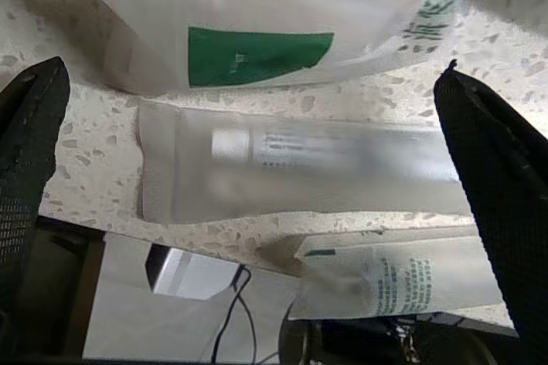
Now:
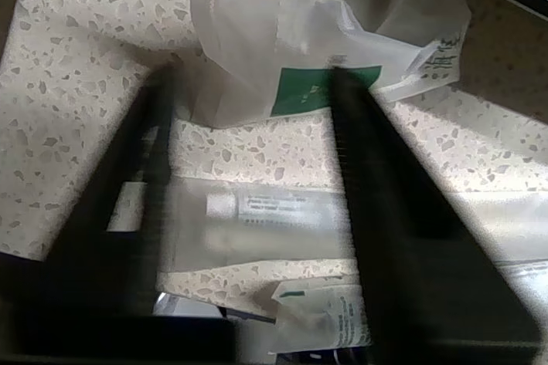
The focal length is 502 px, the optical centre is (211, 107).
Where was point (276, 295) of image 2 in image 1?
[300, 254]
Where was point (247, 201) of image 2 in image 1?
[265, 138]
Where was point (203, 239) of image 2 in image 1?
[208, 185]
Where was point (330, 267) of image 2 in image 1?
[368, 220]
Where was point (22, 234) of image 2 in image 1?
out of view
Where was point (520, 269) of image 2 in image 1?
out of view
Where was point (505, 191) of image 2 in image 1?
out of view
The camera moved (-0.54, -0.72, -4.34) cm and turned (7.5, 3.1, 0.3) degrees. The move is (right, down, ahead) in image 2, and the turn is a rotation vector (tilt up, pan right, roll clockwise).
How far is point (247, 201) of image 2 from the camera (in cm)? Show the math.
Same point in image 1: (265, 138)
Lens distortion: small
Without the rotation = (265, 138) rotated by (-7.5, -3.1, -0.3) degrees = (239, 204)
Parallax in x = 239 - 247 = -8 px, too small to triangulate
Depth ≈ 18.1 cm
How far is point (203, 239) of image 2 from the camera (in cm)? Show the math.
Same point in image 1: (208, 185)
Lens distortion: small
Without the rotation = (208, 185) rotated by (-7.5, -3.1, -0.3) degrees = (181, 254)
Parallax in x = 181 - 203 = -22 px
Pixels from centre = 181 - 211 = -30 px
Depth = (focal length · move right - pixels from centre · move ahead) / parallax = (502 · (-0.54) - (-30) · (-4.34)) / (-22) = (-271.08 - 130.2) / (-22) = -401.28 / (-22) = 18.2 cm
